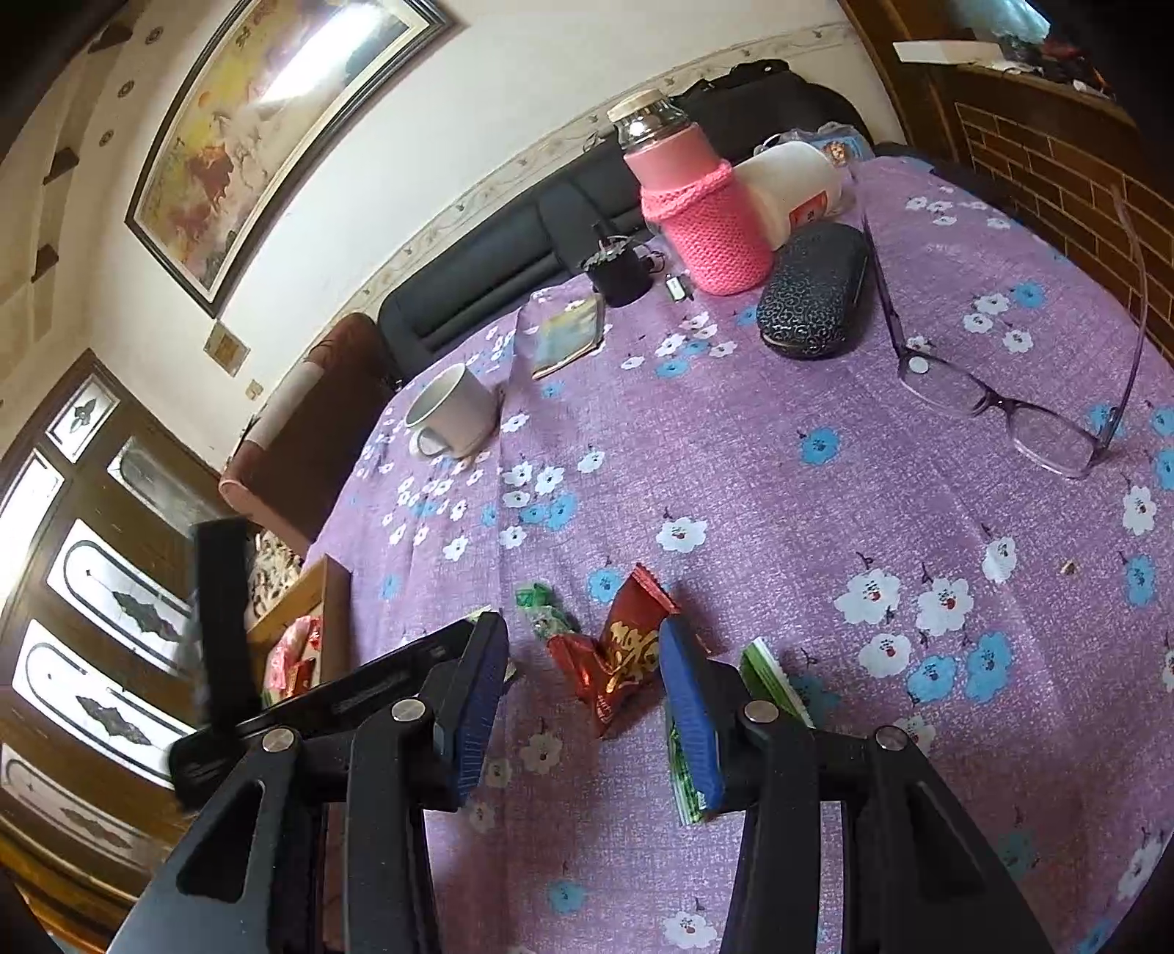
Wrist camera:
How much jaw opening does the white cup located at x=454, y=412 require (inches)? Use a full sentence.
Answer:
The estimated width of the white cup located at x=454, y=412 is 3.5 inches.
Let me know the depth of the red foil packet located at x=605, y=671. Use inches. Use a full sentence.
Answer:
The z-distance from the camera to the red foil packet located at x=605, y=671 is 7.3 inches.
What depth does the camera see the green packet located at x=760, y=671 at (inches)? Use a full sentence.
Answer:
As far as I can tell, the green packet located at x=760, y=671 is 5.8 inches from the camera.
